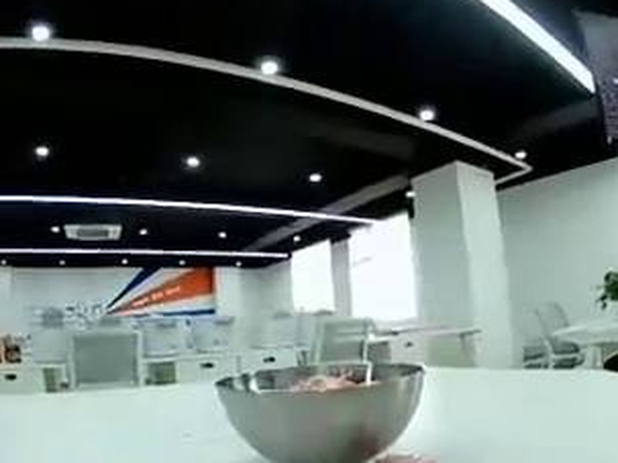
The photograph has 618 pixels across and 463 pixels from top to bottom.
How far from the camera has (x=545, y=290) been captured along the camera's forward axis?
468.6 cm

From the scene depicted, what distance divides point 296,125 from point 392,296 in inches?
111.17

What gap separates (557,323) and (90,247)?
6470mm

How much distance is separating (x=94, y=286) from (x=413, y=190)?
5.415m

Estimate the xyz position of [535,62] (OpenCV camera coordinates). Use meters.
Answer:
(1.829, -1.507, 3.083)

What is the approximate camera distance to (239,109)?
12.646 feet

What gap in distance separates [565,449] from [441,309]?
4.365 meters

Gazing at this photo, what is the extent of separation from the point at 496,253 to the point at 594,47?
411.0cm

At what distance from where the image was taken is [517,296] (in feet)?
16.451

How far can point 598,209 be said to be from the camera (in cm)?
421.0

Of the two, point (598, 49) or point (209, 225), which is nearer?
point (598, 49)

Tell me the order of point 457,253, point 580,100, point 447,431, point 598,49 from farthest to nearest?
1. point 457,253
2. point 580,100
3. point 598,49
4. point 447,431

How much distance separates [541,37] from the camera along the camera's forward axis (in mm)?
2261

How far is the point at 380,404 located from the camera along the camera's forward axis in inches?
12.22

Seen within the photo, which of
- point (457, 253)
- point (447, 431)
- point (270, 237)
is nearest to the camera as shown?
point (447, 431)

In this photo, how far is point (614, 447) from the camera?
0.915ft

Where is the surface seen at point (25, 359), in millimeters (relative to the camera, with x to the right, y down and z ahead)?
(-1607, 626, 1935)

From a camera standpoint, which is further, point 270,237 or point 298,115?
point 270,237

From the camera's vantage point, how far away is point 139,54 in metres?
2.631

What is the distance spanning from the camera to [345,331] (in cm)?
292.7

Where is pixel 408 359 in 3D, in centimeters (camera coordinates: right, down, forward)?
(75.2, 97.3, 310.4)

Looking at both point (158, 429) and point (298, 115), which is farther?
point (298, 115)

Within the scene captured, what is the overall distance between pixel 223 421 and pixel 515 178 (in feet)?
18.403
